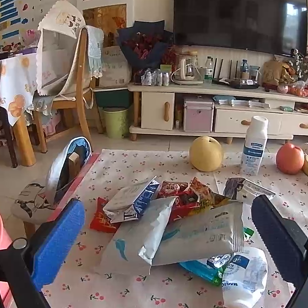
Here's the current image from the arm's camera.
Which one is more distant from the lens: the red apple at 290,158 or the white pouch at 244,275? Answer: The red apple, by depth.
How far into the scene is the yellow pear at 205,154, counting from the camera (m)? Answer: Estimated at 0.455 metres.
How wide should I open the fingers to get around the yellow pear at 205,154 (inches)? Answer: The yellow pear at 205,154: about 3.1 inches.
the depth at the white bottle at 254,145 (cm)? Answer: The depth is 43.5 centimetres.
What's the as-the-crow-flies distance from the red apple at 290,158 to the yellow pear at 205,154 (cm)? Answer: That's roughly 21.7 centimetres.
